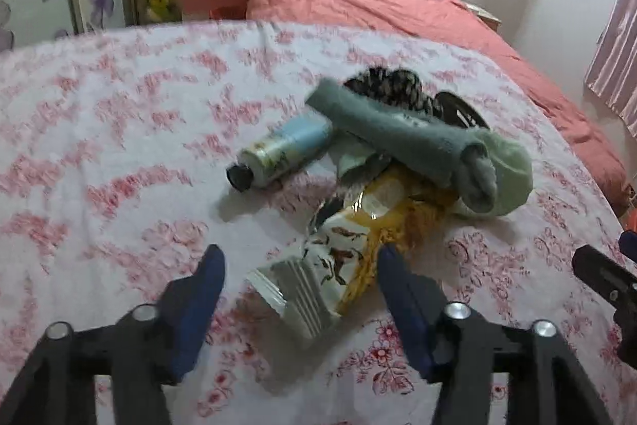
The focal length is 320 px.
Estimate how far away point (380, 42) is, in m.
0.367
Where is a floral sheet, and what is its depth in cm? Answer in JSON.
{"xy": [60, 176], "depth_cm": 16.7}
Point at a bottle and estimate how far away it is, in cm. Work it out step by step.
Pixel: (305, 135)
Endpoints: (268, 134), (291, 169)
Apparent span = sqrt((291 - 268)^2 + (169 - 134)^2) = 42 px
Actual span: about 2.4 cm
Depth = focal length * actual span / apparent span = 320 * 2.4 / 42 = 18.3 cm
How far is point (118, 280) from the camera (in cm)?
13.1
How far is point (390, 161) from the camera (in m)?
0.165
